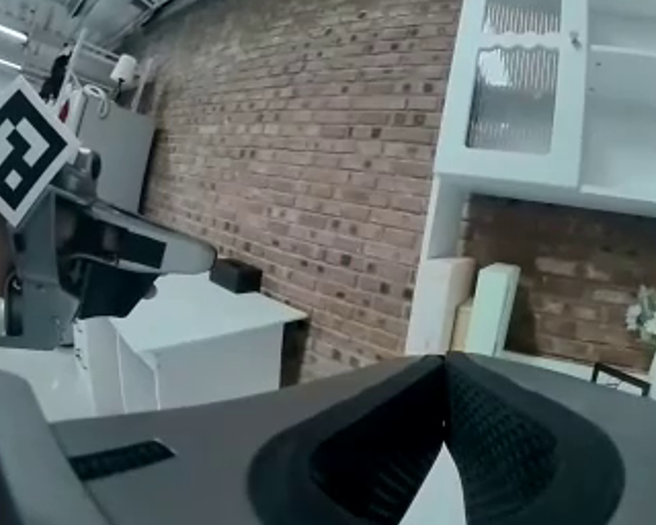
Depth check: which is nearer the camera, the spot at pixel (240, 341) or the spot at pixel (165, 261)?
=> spot at pixel (165, 261)
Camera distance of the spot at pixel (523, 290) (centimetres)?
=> 76.6
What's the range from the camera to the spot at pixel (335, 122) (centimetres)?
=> 114.8
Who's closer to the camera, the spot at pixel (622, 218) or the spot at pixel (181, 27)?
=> spot at pixel (622, 218)
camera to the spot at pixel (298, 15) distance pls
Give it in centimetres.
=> 129.7
